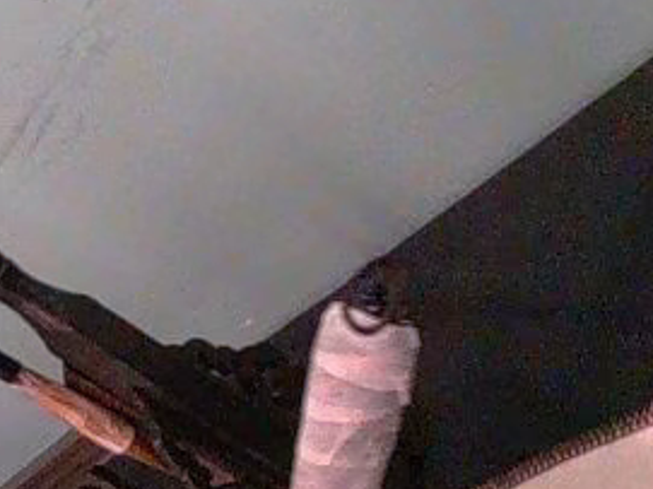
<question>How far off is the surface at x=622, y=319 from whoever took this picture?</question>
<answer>11 in</answer>
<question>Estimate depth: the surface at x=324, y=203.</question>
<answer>17 in</answer>
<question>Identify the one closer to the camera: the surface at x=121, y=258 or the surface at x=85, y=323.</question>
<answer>the surface at x=85, y=323</answer>
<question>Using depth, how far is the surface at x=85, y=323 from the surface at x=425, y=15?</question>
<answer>7 in</answer>
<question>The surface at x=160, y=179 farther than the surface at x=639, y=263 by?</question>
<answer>5 in</answer>
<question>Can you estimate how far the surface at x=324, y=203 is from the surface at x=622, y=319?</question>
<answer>6 in</answer>
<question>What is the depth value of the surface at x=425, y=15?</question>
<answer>14 in</answer>
